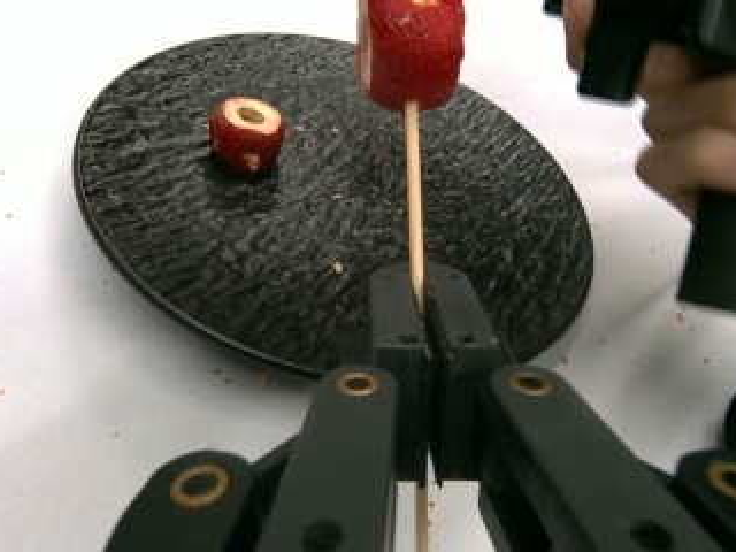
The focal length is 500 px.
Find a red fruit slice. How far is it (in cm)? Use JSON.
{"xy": [247, 123], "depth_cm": 19.2}
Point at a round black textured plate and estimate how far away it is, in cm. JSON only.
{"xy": [254, 256], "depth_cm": 17.3}
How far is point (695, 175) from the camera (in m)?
0.154
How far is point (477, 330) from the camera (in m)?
0.079
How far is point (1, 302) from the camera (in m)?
0.152
